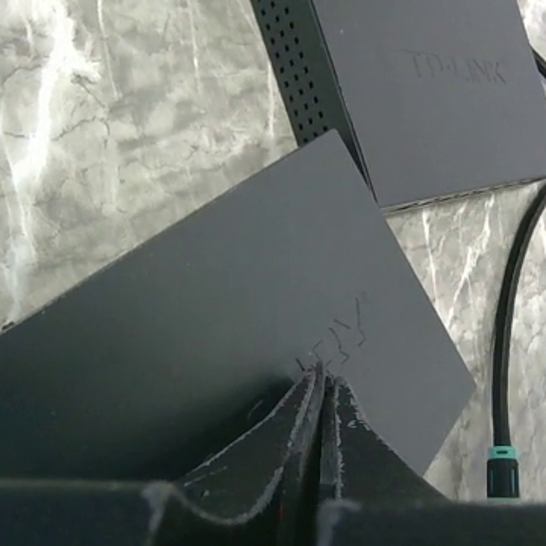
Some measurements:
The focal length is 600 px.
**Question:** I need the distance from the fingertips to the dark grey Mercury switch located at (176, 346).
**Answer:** 3.9 centimeters

